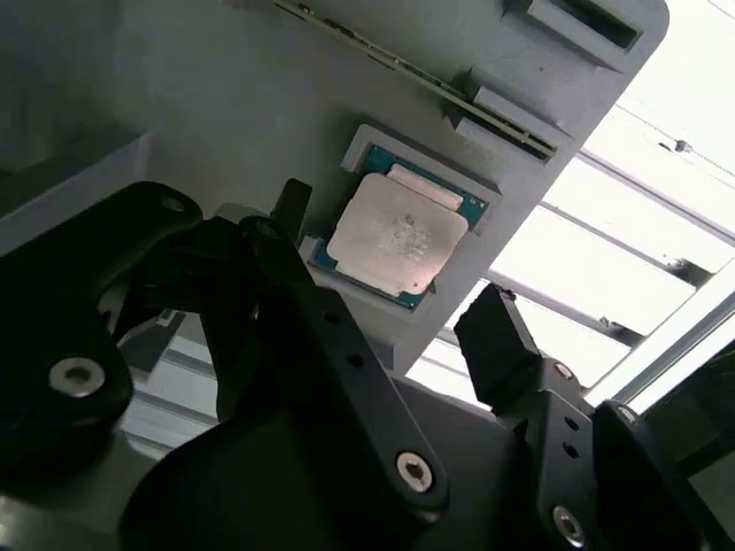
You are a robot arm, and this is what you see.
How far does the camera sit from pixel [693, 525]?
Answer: approximately 3.1 in
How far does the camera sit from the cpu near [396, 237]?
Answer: approximately 6.7 in
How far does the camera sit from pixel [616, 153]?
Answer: approximately 6.7 in
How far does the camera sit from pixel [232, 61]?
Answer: approximately 6.0 in
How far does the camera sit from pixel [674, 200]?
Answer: approximately 7.1 in
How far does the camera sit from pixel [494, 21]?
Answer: approximately 5.6 in
